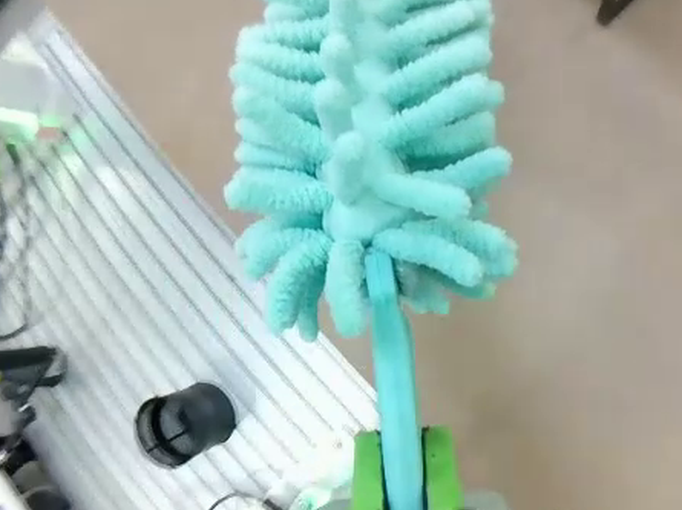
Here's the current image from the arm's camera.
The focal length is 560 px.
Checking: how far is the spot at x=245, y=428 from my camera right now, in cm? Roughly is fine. 63
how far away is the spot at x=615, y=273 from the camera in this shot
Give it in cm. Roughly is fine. 41
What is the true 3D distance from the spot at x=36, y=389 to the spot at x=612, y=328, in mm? 764
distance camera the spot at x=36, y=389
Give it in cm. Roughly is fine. 73
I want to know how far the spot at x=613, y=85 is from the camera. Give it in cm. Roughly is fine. 42
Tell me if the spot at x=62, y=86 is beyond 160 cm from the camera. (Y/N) N.
